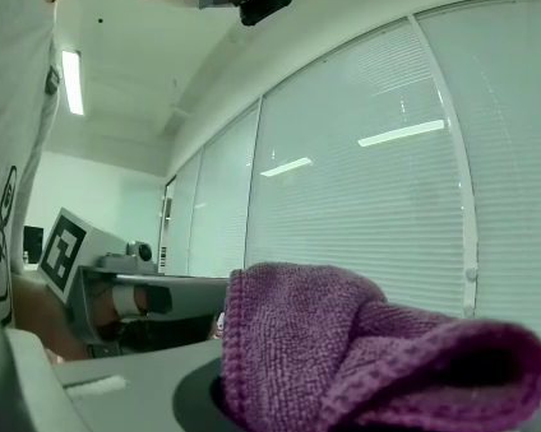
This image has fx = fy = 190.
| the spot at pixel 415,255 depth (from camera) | 19.9 in |
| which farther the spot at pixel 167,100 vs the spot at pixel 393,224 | the spot at pixel 167,100 |
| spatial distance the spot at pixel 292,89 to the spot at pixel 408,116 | 31.9 in |
